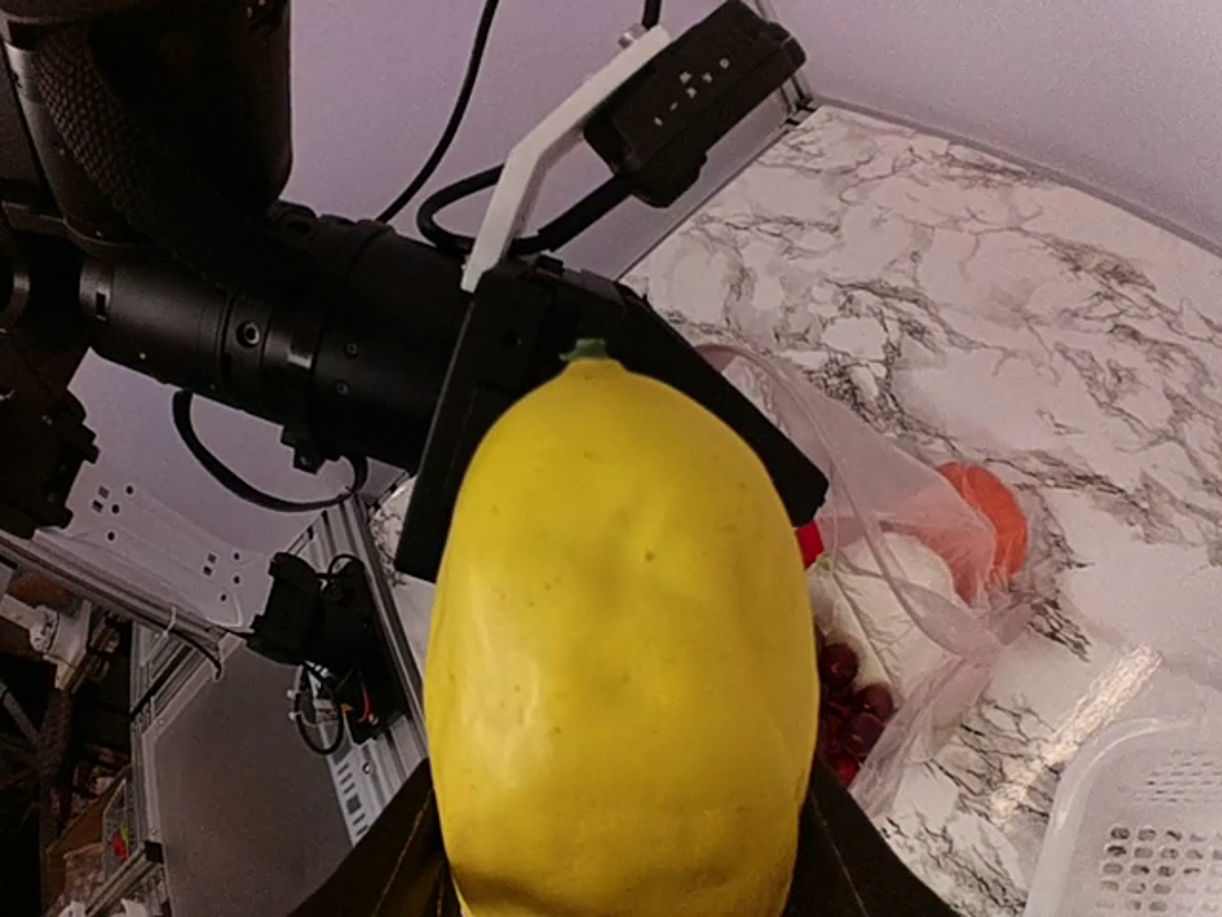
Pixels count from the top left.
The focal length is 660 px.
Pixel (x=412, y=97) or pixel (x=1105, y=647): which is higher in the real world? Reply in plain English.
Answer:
The one that's higher is pixel (x=412, y=97).
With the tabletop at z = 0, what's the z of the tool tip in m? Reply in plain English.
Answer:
To bring its tips level with the tabletop, the hand must descend 0.306m.
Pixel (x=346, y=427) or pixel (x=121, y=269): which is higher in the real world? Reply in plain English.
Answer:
Of pixel (x=346, y=427) and pixel (x=121, y=269), pixel (x=121, y=269) is higher.
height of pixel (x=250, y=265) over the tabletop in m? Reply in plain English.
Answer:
Pixel (x=250, y=265) is 0.369m above the tabletop.
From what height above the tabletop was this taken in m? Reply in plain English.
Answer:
The camera is 0.398m above the tabletop.
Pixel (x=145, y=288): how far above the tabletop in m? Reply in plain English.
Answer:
Measured up from the tabletop, pixel (x=145, y=288) is at 0.382m.
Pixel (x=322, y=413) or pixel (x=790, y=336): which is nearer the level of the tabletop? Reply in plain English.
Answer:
Of pixel (x=322, y=413) and pixel (x=790, y=336), pixel (x=790, y=336) is lower.
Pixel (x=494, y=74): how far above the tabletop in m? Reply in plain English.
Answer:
Measured up from the tabletop, pixel (x=494, y=74) is at 0.236m.
